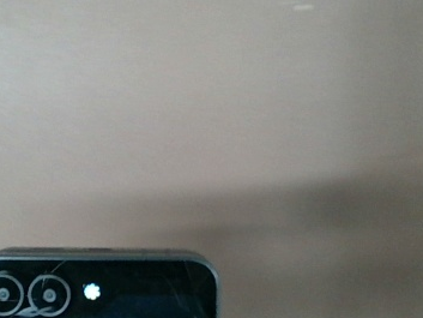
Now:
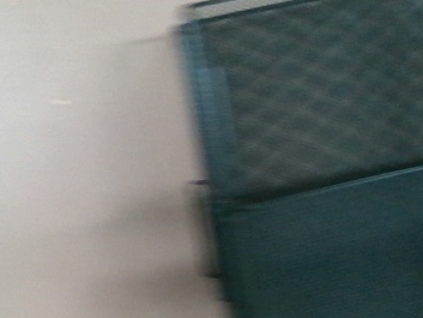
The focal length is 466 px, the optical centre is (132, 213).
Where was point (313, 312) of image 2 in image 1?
out of view
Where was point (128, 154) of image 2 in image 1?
[378, 86]
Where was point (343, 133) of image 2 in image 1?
out of view
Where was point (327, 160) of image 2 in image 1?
out of view
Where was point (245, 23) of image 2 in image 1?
out of view
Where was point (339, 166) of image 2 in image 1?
out of view
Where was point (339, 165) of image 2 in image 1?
out of view
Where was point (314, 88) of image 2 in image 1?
out of view
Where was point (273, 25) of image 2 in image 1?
out of view
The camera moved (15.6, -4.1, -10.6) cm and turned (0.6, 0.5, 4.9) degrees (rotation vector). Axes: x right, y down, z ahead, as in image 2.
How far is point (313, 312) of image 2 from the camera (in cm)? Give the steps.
In image 1: out of view, so can't triangulate
Depth ≈ 43.7 cm
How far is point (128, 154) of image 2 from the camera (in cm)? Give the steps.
In image 1: (378, 86)
Lens distortion: small
Without the rotation = (378, 86) rotated by (-0.6, -0.5, -4.9) degrees = (361, 72)
Disparity in x = 361 − 128 = 233 px
Pixels from centre = 361 − 132 = 229 px
Depth = (focal length × move right − pixels from centre × move ahead) ÷ disparity = (466 × 15.6 − 229 × (-10.6)) ÷ 233 = (7269.6 − (-2427.4)) ÷ 233 = 9697 ÷ 233 = 41.6 cm
